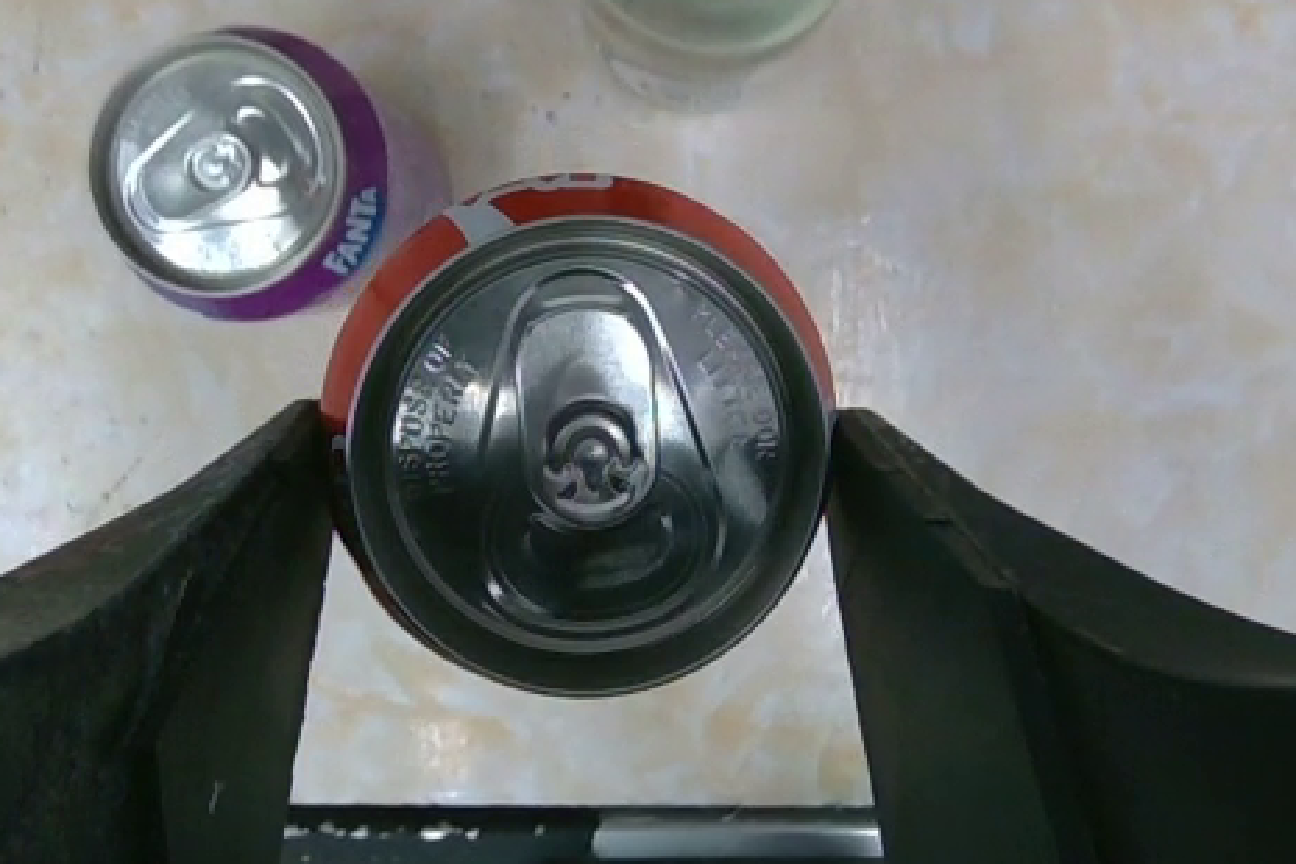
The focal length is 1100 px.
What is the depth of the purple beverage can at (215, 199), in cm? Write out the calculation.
Actual size ≈ 6.1 cm
Endpoints: (134, 268), (355, 81)
Size in the image = √((355 − 134)² + (268 − 81)²) = 289 px
Distance = focal length × actual size ÷ size in the image = 1100 × 6.1 ÷ 289 = 23.2 cm
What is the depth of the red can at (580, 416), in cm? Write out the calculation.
Actual size ≈ 6.0 cm
Endpoints: (545, 176), (620, 689)
Size in the image = √((620 − 545)² + (689 − 176)²) = 518 px
Distance = focal length × actual size ÷ size in the image = 1100 × 6.0 ÷ 518 = 12.7 cm
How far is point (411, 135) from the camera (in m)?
0.28
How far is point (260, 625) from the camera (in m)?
0.11
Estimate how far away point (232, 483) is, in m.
0.11
